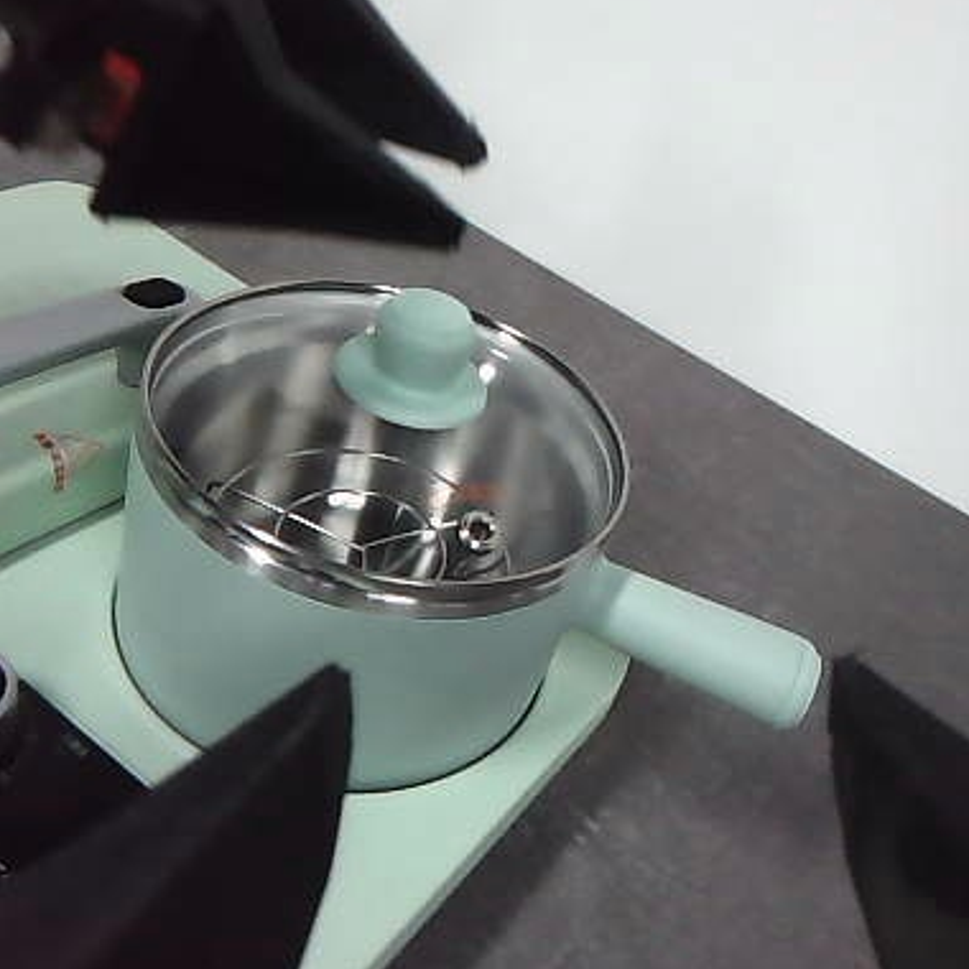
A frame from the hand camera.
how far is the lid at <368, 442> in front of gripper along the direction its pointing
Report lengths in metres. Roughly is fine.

Looks like 0.29 m.

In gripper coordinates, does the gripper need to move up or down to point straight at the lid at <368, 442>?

Go down.

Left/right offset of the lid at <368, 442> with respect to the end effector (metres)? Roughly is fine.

It's 0.08 m left.

